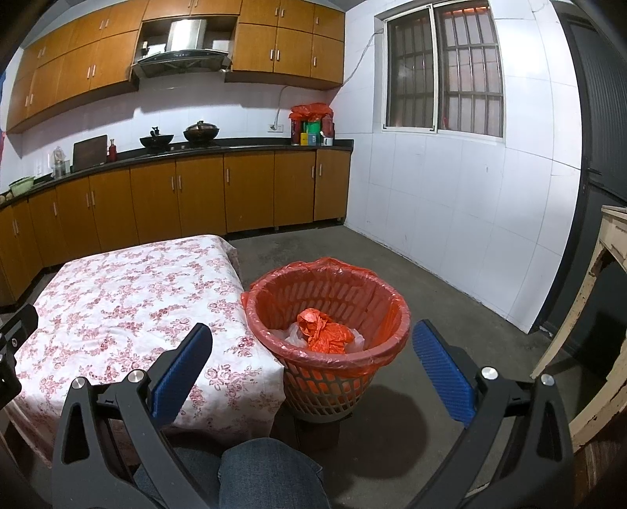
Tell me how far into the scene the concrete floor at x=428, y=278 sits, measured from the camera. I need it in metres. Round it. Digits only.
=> 1.50
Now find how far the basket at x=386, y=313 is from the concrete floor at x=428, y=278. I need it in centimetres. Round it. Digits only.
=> 124
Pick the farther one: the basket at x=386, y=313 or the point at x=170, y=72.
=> point at x=170, y=72
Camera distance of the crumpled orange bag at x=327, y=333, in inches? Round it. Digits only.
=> 18
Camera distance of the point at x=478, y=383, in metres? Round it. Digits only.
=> 0.06
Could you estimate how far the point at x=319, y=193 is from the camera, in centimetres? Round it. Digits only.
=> 214
